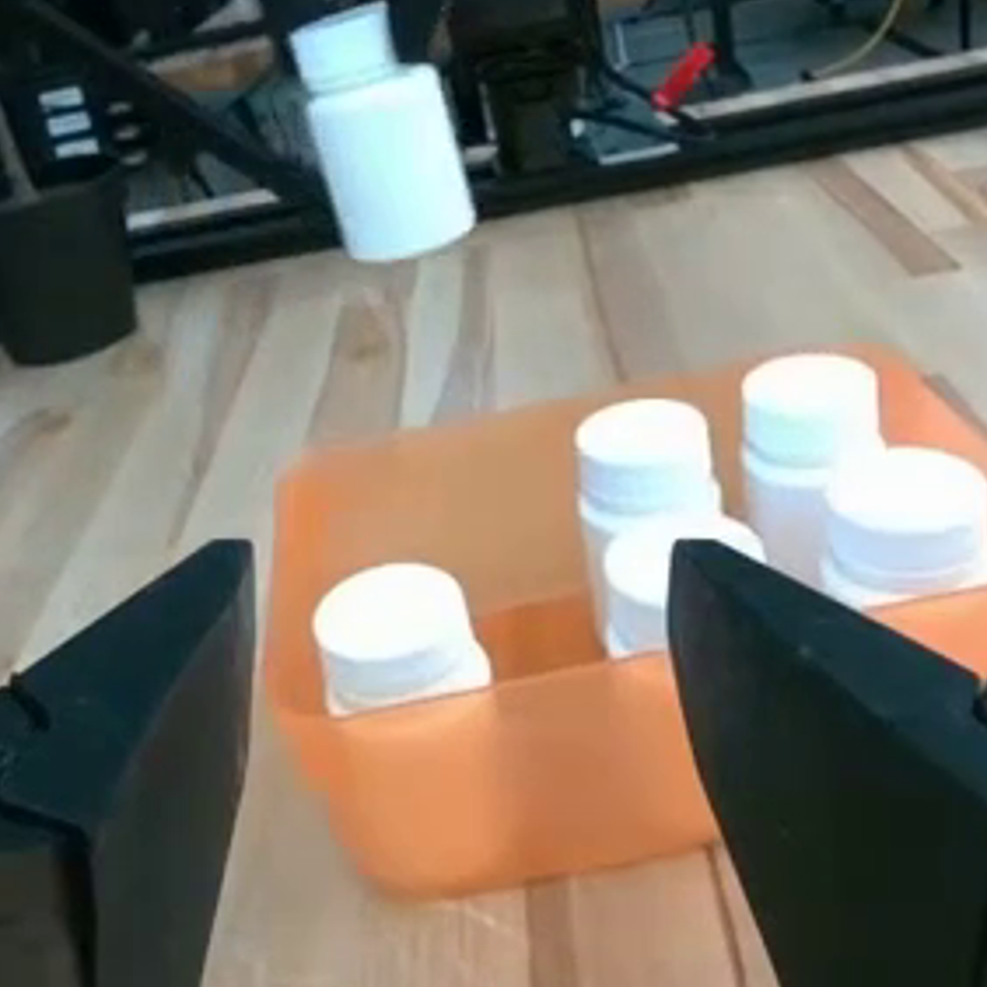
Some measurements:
A tray lid slides in from the camera's right side. Which is hidden last: the white cap at 810,393 or the bottle at 379,127? Return JSON.
=> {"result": "the bottle"}
When a scanner sweeps this picture from top to bottom, does it reach the bottle at 379,127 later than the white cap at 810,393? Return JSON.
=> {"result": "no"}
If this photo were printed on thin paper and viewed from the back against a light, which side would the white cap at 810,393 be on, left or right? Return JSON.
=> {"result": "left"}
